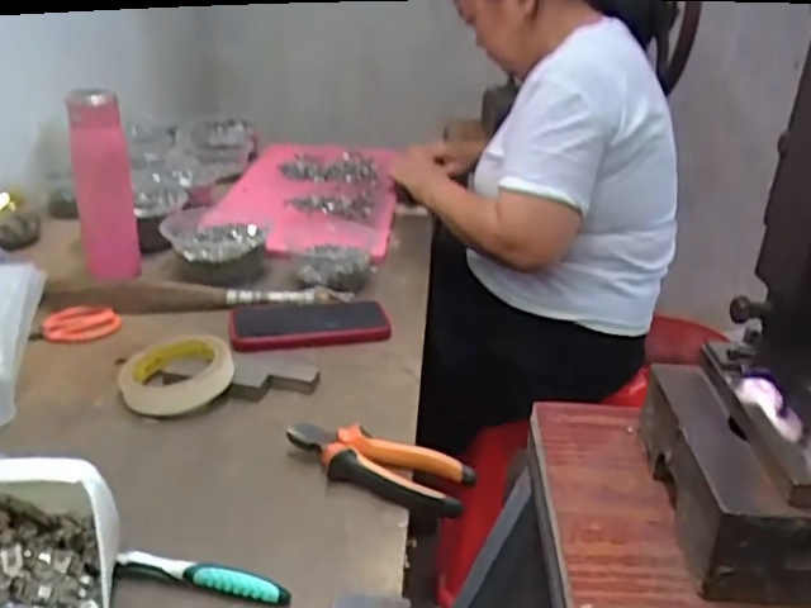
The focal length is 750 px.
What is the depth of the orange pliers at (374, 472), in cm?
59.7
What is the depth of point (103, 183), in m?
0.858
